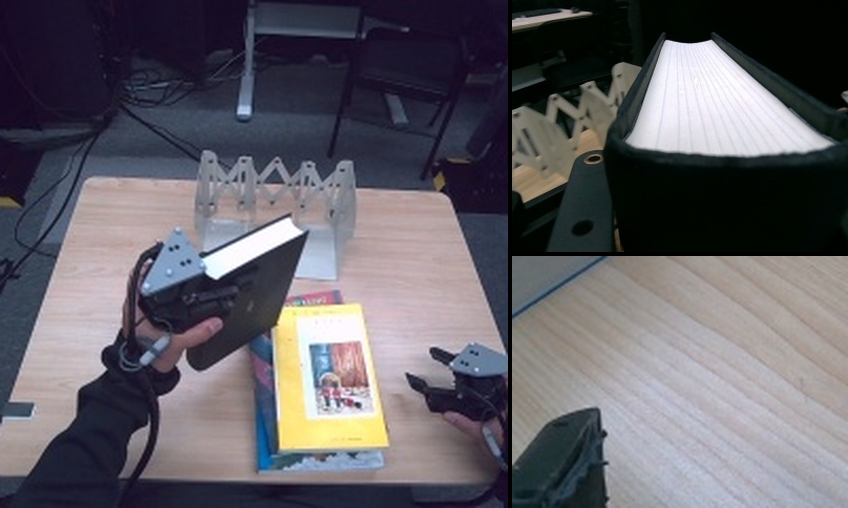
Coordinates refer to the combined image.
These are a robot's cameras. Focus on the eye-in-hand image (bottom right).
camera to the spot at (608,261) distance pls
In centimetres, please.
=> I'd estimate 18.5 centimetres.
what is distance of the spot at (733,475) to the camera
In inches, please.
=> That's 5.5 inches.
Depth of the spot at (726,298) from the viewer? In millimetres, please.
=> About 182 millimetres from the camera.
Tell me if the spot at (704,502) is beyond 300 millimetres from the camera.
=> No
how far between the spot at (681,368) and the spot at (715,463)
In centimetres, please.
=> I get 3.5 centimetres.
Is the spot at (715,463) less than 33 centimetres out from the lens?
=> Yes
